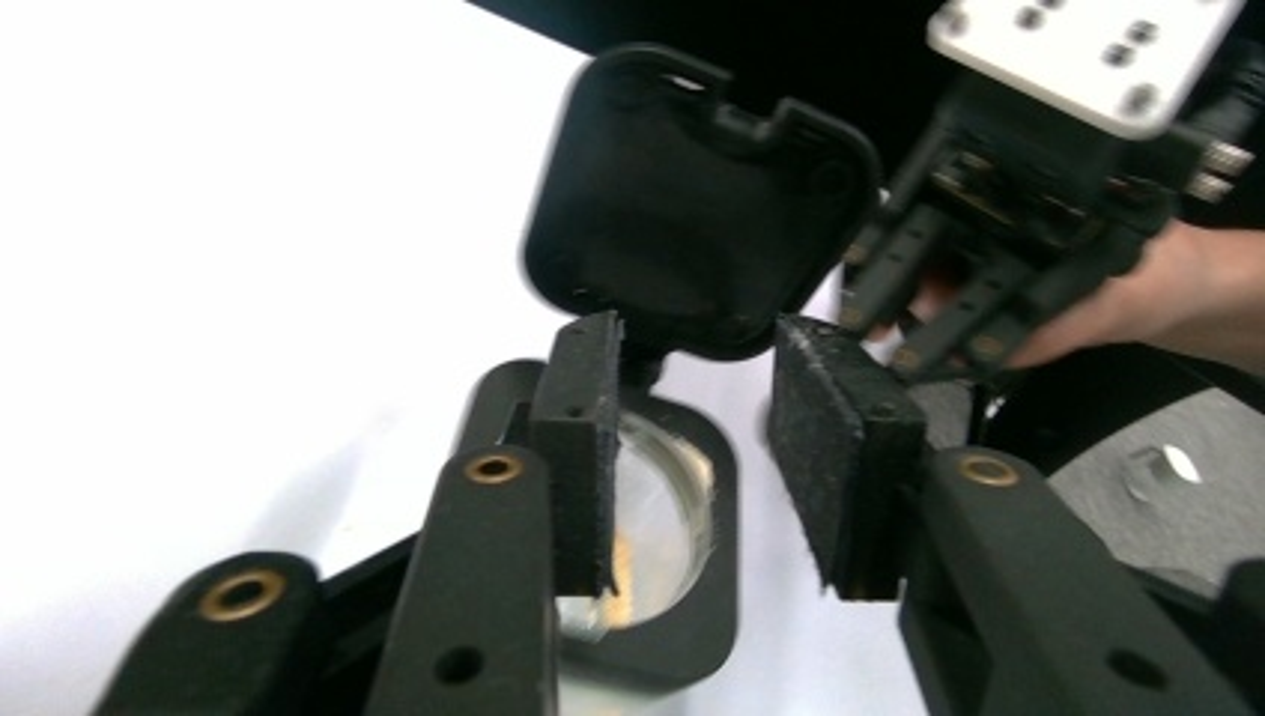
[request] Does the width of the black lid at [705, 201] exceed 10 centimetres? True or false?
[reply] False
[request] Work out how far the black lid at [705, 201] is from the camera's viewpoint. Answer in cm.
[reply] Approx. 14.8 centimetres
